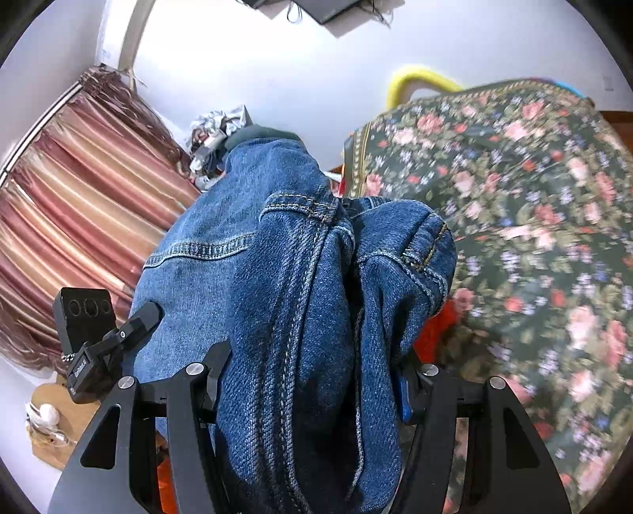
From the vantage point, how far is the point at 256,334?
75 millimetres

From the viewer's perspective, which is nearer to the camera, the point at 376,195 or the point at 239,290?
the point at 239,290

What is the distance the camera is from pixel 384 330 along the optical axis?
80 mm

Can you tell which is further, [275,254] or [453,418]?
[275,254]

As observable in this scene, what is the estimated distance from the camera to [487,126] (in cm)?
33.7

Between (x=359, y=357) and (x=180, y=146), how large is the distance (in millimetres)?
2121

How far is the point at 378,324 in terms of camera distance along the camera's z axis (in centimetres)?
7.8

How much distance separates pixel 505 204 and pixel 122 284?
1.823m

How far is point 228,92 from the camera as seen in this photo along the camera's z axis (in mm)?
1227

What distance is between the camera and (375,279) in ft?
0.282

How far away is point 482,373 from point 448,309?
0.103 metres

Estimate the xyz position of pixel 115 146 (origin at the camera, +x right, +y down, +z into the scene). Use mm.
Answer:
(-1409, -838, 1183)

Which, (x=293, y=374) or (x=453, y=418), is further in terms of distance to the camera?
(x=293, y=374)

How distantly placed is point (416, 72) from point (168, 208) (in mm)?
1695

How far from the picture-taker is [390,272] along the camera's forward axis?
8.3 cm

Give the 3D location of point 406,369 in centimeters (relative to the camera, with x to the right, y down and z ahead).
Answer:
(3.4, 3.7, 7.5)

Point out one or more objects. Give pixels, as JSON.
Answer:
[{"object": "bed", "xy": [534, 237]}]

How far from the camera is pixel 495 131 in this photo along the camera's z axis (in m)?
0.318
